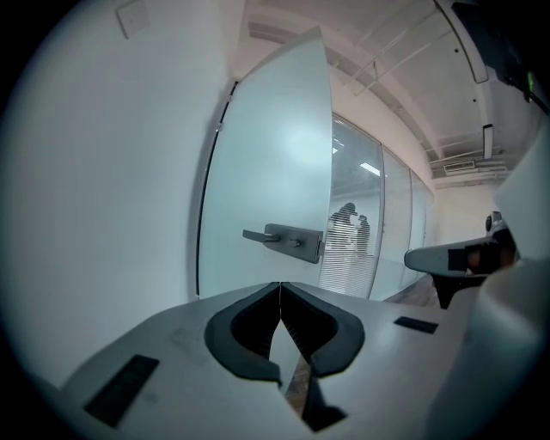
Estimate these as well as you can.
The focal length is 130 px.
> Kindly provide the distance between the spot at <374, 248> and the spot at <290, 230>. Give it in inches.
64.9 inches
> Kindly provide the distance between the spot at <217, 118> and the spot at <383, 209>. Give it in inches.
82.8 inches
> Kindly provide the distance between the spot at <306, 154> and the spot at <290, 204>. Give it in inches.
5.7 inches
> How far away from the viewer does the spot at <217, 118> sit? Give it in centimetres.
85.3 centimetres
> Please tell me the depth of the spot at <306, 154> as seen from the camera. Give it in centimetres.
33.1 centimetres
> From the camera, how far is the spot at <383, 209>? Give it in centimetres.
143.9 centimetres
